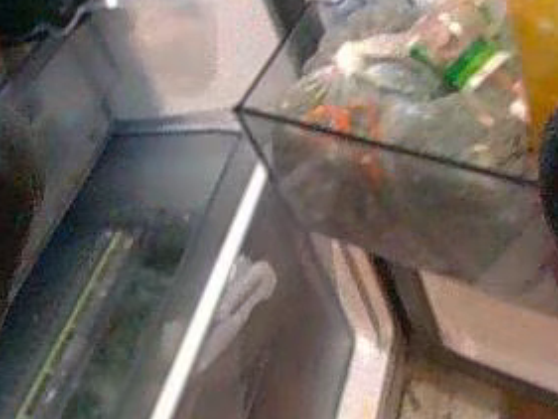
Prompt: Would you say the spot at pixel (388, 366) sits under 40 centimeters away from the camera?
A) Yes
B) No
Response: B)

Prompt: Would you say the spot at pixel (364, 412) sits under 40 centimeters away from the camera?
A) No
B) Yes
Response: A)

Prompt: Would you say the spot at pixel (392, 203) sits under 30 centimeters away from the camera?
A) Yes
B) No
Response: B)

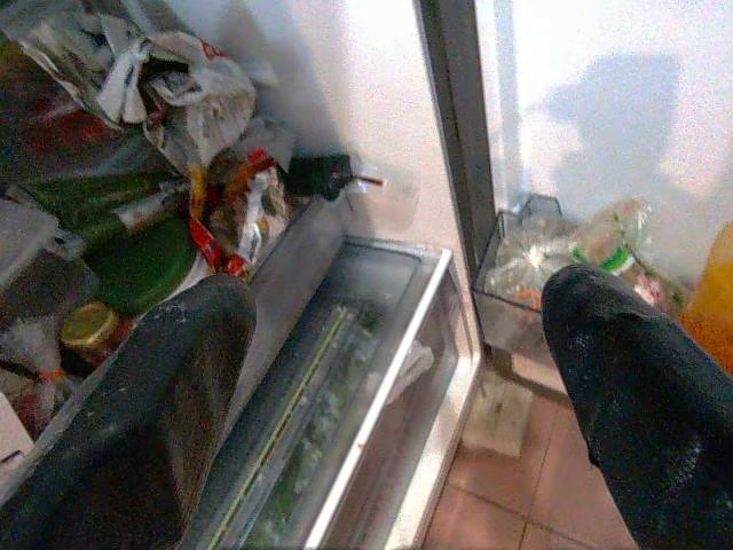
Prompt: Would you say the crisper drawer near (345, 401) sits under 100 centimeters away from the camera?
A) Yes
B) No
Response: A)

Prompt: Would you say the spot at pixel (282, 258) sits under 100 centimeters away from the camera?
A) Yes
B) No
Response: A)

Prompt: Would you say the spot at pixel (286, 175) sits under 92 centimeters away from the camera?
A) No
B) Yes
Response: B)

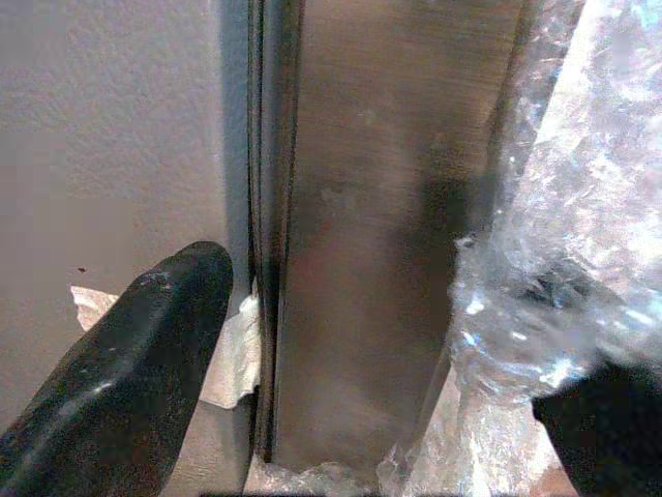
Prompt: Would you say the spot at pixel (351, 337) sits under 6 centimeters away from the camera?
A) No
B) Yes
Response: A)

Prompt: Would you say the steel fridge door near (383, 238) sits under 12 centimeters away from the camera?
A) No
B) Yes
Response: B)

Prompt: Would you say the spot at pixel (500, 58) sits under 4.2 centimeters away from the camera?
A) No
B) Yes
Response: A)

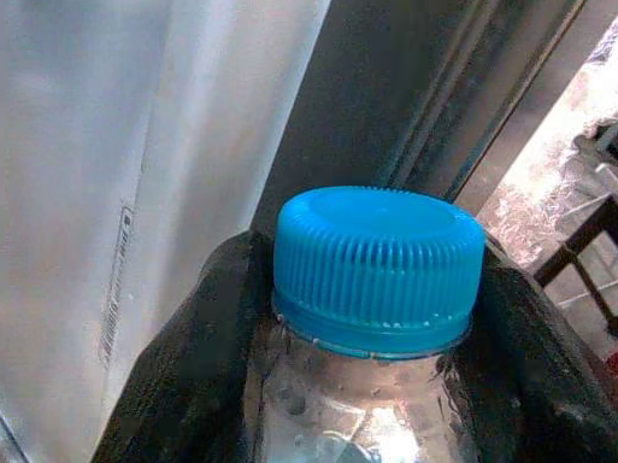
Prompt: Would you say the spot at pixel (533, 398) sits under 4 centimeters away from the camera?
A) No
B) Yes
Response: A)

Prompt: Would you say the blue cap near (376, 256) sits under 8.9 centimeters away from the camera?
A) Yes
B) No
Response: A)

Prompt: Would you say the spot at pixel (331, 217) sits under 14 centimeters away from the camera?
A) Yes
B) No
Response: A)

